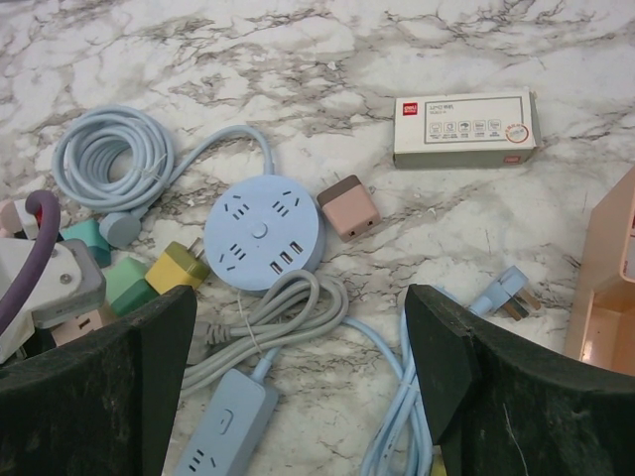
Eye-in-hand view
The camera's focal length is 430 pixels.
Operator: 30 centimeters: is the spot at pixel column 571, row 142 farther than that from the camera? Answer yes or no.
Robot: Yes.
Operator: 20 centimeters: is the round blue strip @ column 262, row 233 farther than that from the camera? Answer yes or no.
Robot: Yes.
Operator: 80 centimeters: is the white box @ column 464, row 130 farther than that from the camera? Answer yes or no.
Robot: No.
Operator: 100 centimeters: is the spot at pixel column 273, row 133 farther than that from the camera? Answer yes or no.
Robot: No.
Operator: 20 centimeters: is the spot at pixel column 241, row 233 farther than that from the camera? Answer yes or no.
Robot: Yes.
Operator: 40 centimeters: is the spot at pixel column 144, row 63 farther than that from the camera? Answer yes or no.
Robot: Yes.
